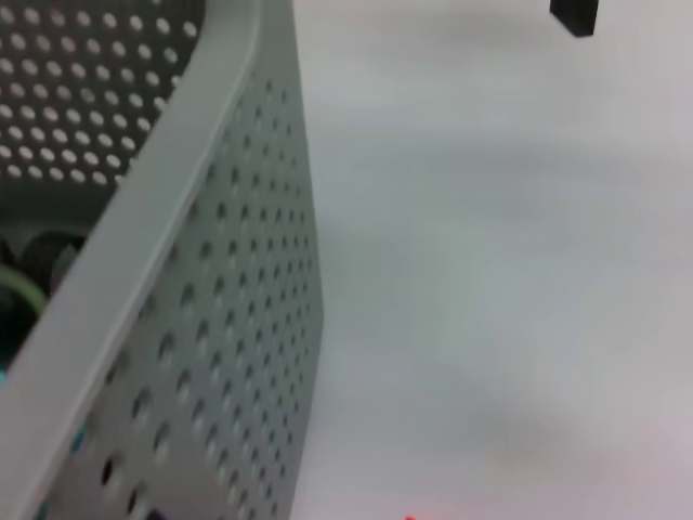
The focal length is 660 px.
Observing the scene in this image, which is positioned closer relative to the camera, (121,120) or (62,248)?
(62,248)

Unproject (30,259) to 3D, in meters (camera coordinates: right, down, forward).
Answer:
(-0.082, -0.001, 0.177)

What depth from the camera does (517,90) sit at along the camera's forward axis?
35.1 centimetres

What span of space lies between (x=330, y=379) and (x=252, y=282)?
107 mm

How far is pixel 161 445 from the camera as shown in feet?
0.351

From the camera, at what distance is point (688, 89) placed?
341 millimetres

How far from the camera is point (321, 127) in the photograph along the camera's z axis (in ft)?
1.130

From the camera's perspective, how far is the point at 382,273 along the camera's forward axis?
10.90 inches

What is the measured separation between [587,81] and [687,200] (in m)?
0.094

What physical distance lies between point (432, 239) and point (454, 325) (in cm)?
4.6

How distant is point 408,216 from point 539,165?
7.0 centimetres

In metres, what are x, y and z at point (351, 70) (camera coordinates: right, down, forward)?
(0.007, -0.110, 0.376)

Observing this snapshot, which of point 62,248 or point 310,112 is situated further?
point 310,112

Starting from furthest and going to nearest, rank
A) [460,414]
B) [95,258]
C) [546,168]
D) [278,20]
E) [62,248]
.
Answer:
[546,168], [460,414], [62,248], [278,20], [95,258]

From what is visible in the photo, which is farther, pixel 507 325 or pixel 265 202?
pixel 507 325

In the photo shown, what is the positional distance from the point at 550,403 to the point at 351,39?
0.256m

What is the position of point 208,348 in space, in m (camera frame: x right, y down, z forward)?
(-0.024, 0.016, 0.124)

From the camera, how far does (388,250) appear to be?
0.935 feet

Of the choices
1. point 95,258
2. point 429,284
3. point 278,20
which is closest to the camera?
point 95,258

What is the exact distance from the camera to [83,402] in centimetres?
7.1

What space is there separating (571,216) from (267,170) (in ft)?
0.591

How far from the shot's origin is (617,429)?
0.739ft

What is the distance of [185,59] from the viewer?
8.77 inches
